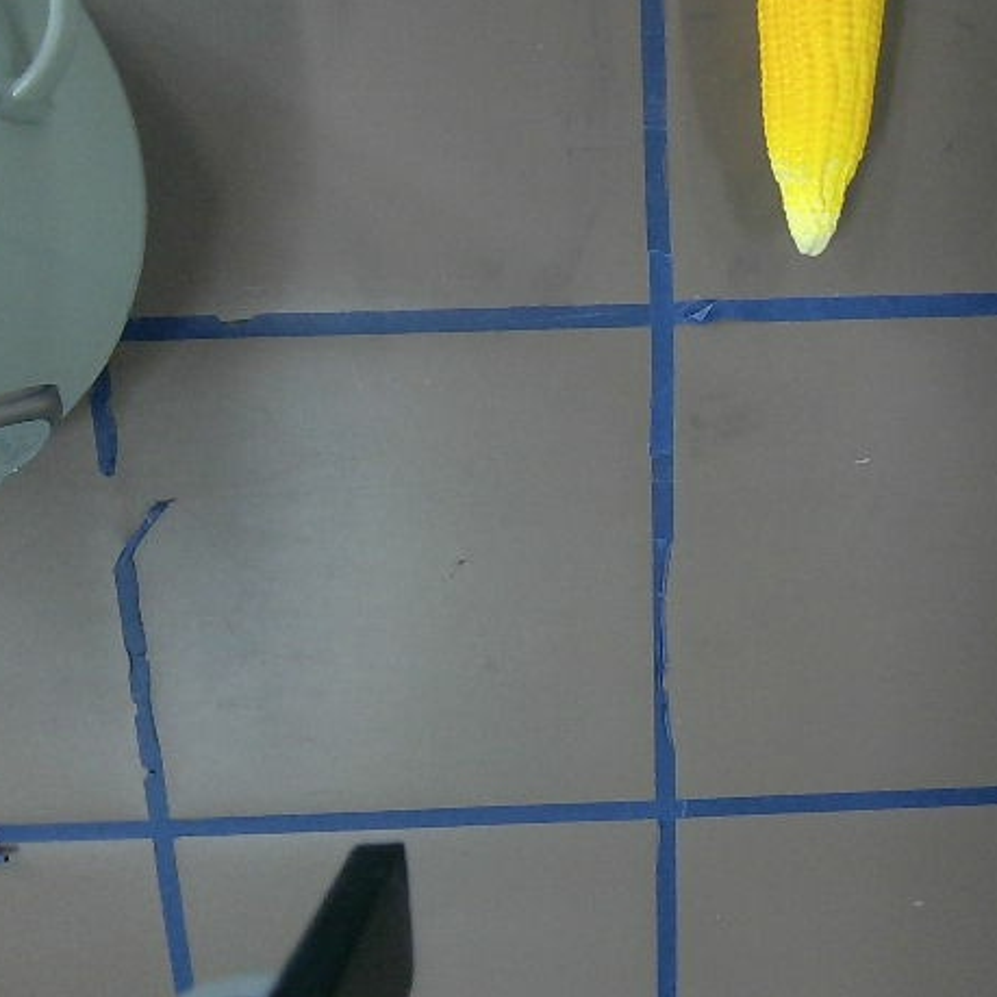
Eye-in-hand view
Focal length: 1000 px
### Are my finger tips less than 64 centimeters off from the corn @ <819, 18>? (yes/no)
yes

